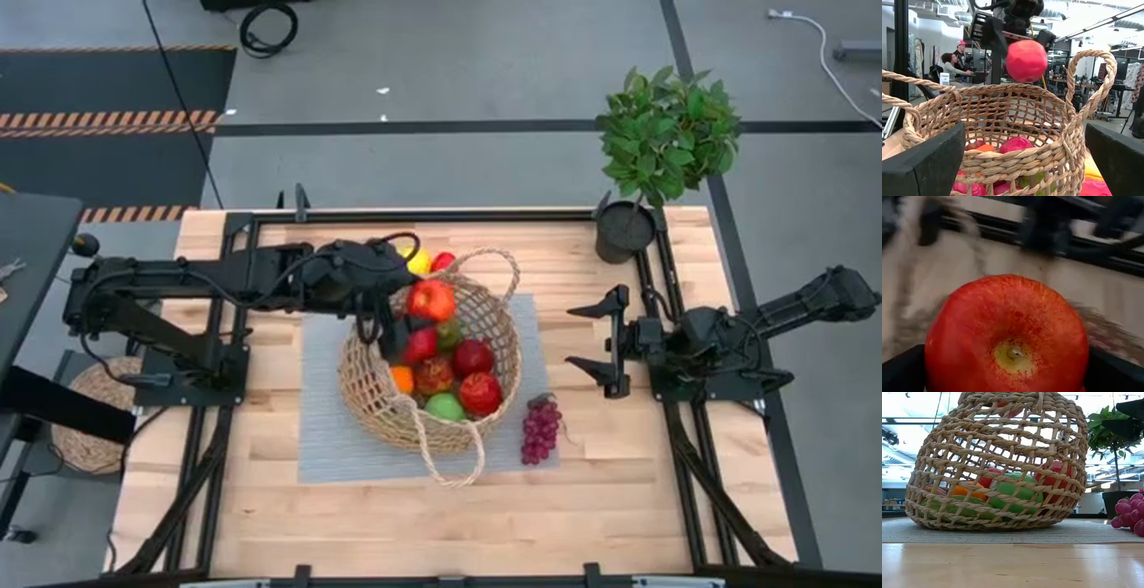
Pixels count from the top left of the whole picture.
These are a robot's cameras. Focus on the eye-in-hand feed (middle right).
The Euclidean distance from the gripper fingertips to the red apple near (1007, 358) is 0.7 inches.
